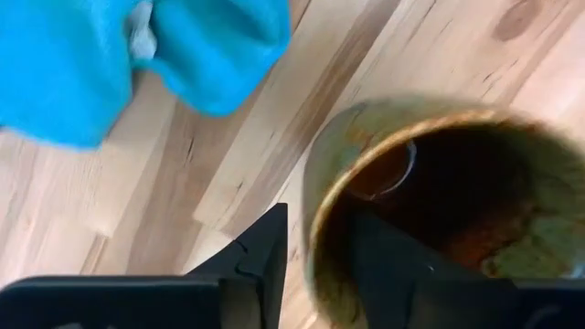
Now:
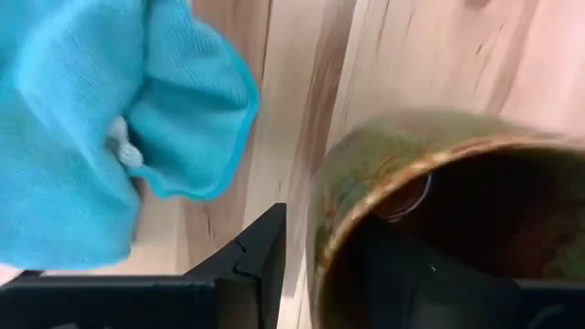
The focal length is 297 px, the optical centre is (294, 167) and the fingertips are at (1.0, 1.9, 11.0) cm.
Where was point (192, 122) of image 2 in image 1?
[220, 36]
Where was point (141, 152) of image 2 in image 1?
[157, 44]
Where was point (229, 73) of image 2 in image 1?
[273, 5]
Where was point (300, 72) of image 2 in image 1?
[331, 40]
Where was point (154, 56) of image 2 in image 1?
out of view
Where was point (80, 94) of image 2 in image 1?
out of view
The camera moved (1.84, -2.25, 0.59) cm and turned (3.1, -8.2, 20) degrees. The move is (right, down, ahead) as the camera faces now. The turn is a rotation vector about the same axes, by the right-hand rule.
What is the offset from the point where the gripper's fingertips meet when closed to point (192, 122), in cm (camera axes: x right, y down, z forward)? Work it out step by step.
In image 1: (220, 36)
Lens distortion: small
Without the rotation = (220, 36) rotated by (-3.1, 8.2, -20) degrees = (229, 83)
Disparity in y = 83 - 122 = -39 px
Pixels from centre = 83 - 167 = -84 px
Depth = (focal length × move down - pixels from centre × move ahead) / disparity = (297 × (-2.25) - (-84) × 0.59) / (-39) = (-668.25 - (-49.56)) / (-39) = -618.69 / (-39) = 15.9 cm
Right of the camera = (x - centre x) × depth / focal length = (192 - 294) × 15.9 / 297 = -5.5 cm
Down from the camera = (y - centre y) × depth / focal length = (122 - 167) × 15.9 / 297 = -2.4 cm
Offset = (right, down, depth) - fingertips = (-5.5, -2.4, 15.9) - (1.0, 1.9, 11.0) = (-6.5, -4.3, 4.9) cm
Between the fingers? no
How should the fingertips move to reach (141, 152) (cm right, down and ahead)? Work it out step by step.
In image 1: (157, 44)
Lens distortion: small
Without the rotation = (157, 44) rotated by (-3.1, 8.2, -20) degrees = (179, 112)
Disparity in y = 112 - 152 = -40 px
Pixels from centre = 112 - 167 = -55 px
Depth = (focal length × move down - pixels from centre × move ahead) / disparity = (297 × (-2.25) - (-55) × 0.59) / (-40) = (-668.25 - (-32.45)) / (-40) = -635.8 / (-40) = 15.9 cm
Right of the camera = (x - centre x) × depth / focal length = (141 - 294) × 15.9 / 297 = -8.2 cm
Down from the camera = (y - centre y) × depth / focal length = (152 - 167) × 15.9 / 297 = -0.8 cm
Offset = (right, down, depth) - fingertips = (-8.2, -0.8, 15.9) - (1.0, 1.9, 11.0) = (-9.2, -2.7, 4.9) cm
Between the fingers? no
